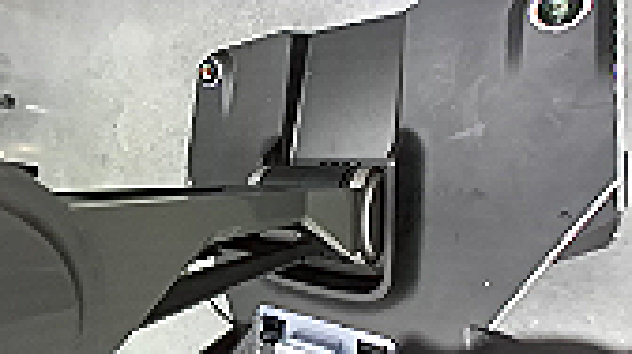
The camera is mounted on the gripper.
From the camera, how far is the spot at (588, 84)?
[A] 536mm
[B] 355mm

B

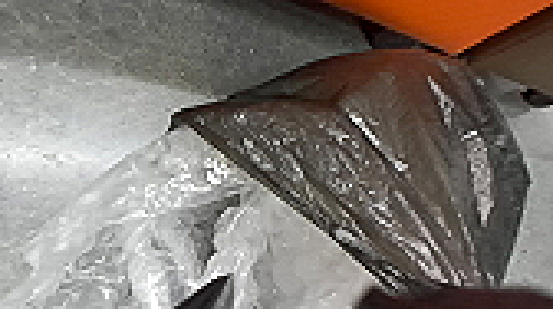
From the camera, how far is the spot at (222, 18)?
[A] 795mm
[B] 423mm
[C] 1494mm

B

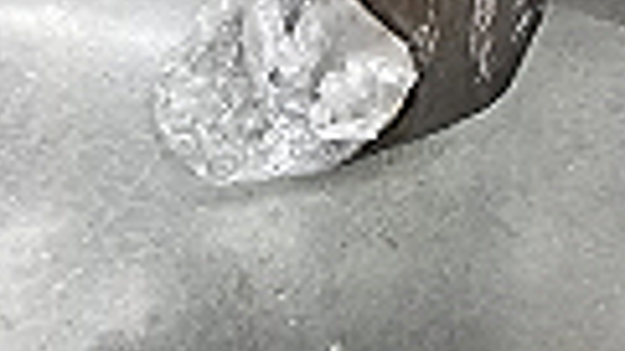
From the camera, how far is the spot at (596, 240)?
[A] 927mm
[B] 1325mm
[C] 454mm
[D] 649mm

A

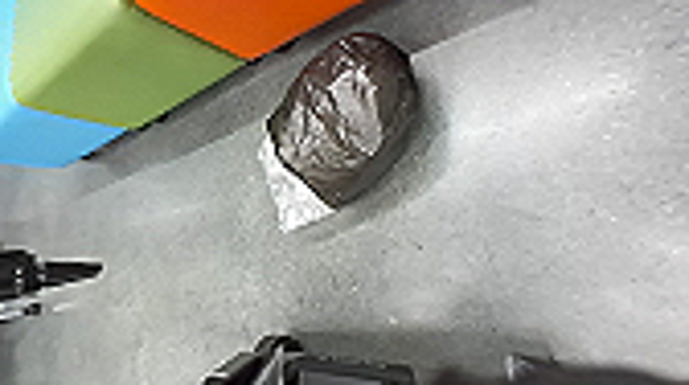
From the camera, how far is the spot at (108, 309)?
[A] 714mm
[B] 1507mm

B

